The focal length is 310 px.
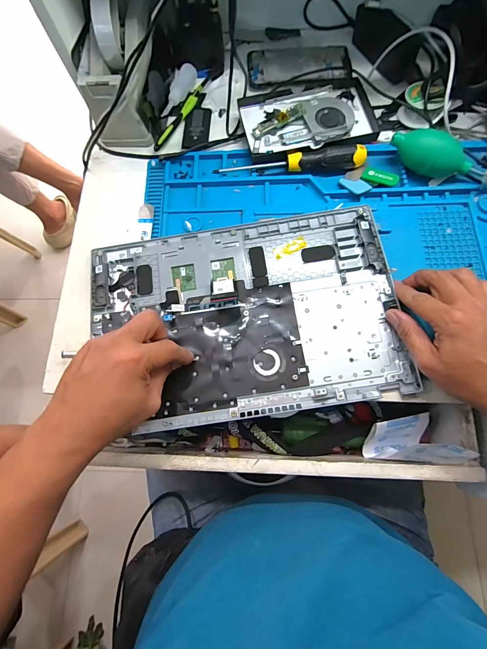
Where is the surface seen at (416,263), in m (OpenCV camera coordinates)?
(0.216, -0.077, 0.391)

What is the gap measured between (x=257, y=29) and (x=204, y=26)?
11.1 cm

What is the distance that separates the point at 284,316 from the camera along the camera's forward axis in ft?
1.22

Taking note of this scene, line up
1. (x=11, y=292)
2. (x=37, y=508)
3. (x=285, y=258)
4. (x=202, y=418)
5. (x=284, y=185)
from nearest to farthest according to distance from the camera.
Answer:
(x=37, y=508) < (x=202, y=418) < (x=285, y=258) < (x=284, y=185) < (x=11, y=292)

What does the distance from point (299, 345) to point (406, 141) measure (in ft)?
0.96

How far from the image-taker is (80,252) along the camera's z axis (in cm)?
41.3

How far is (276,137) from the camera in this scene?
17.19 inches

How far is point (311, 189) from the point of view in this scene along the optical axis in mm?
425

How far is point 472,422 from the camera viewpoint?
1.191ft

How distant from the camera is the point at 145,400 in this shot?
0.28 m

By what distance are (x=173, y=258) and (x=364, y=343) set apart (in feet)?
0.83

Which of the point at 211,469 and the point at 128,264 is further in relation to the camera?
the point at 128,264

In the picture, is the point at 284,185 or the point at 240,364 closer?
the point at 240,364

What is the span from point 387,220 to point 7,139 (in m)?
0.96

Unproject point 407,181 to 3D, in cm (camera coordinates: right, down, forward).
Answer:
(21.7, -19.0, 41.6)

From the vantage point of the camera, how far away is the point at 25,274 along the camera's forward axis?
1.27 m

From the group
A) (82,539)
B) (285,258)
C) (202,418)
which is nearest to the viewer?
(202,418)

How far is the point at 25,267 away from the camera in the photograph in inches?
50.10

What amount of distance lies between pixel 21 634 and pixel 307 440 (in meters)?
1.23

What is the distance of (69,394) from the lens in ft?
0.87

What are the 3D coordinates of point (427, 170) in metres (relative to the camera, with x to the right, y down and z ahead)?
(0.236, -0.198, 0.402)

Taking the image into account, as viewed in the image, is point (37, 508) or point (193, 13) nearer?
point (37, 508)

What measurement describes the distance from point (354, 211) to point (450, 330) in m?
0.19
